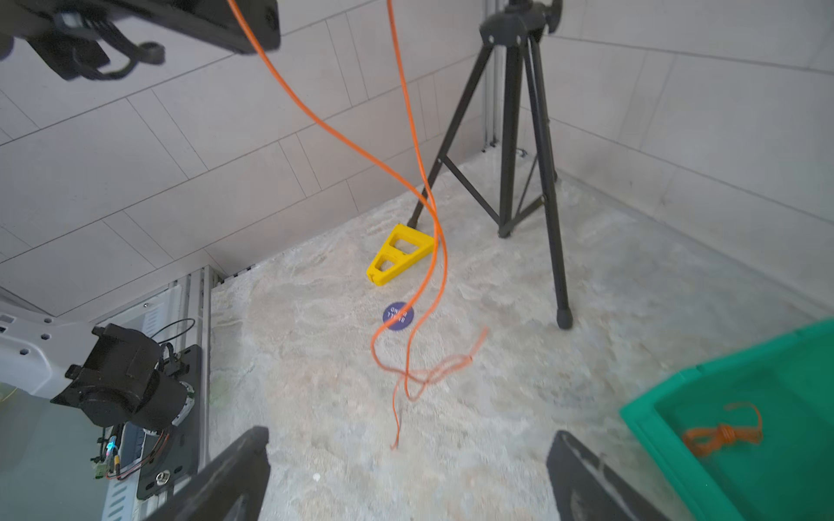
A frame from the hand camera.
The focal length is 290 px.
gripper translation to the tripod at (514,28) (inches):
right 4.1, up 6.4, forward 11.6
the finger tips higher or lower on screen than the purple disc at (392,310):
lower
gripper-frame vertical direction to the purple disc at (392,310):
down
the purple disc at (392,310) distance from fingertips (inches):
14.7
